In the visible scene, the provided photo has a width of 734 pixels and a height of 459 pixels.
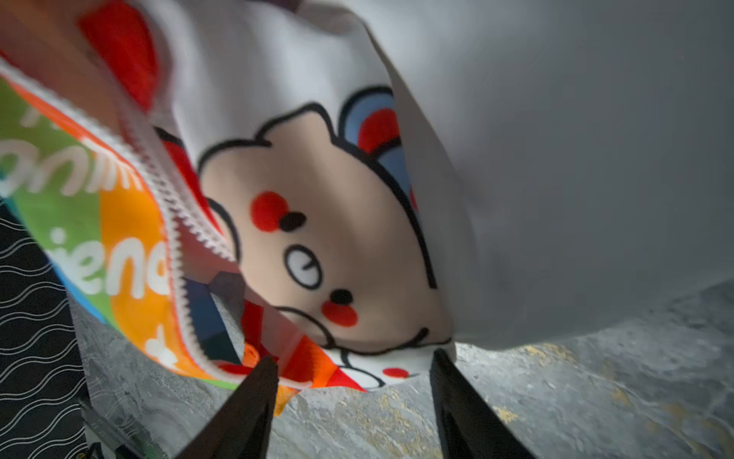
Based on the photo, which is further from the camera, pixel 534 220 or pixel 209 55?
pixel 534 220

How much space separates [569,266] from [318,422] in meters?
0.193

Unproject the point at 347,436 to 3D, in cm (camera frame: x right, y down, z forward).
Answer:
(-0.4, 14.3, 18.3)

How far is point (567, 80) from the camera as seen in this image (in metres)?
0.097

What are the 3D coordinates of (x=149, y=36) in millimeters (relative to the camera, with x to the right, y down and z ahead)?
(-62, -53, 78)

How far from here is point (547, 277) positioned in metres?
0.112

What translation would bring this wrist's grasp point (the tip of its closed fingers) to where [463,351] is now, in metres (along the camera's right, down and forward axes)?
(0.059, 0.013, 0.039)

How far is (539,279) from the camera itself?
11.3cm

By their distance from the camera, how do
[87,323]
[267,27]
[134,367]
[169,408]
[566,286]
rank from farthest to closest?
1. [87,323]
2. [134,367]
3. [169,408]
4. [566,286]
5. [267,27]

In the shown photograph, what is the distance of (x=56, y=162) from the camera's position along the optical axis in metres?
0.112

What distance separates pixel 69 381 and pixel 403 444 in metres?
0.736

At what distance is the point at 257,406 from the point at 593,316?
0.430ft

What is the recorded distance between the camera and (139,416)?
1.261ft

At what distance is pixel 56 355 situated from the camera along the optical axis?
51.1cm

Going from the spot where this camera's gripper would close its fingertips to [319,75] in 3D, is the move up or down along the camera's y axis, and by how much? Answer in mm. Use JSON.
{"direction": "up", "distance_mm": 97}

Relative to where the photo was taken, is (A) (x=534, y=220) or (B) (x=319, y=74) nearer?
(B) (x=319, y=74)

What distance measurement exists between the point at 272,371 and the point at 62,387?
757 mm

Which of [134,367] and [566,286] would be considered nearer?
[566,286]

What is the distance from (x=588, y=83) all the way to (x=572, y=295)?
0.079 metres

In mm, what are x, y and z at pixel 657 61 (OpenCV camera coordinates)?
(102, -51, 86)

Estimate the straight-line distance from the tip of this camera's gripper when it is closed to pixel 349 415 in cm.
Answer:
11.4

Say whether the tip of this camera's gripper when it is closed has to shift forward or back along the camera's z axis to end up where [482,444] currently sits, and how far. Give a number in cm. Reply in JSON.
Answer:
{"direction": "back", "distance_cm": 3.3}

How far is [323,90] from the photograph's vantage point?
88 millimetres

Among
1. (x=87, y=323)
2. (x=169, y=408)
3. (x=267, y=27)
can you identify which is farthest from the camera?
(x=87, y=323)

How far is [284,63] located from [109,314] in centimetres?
13.3

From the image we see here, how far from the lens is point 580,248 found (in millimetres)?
104

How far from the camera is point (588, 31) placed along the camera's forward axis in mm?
93
